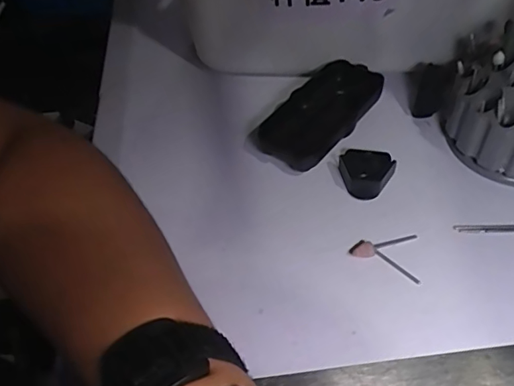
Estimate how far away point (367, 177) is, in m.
0.341
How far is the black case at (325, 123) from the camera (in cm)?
38.1
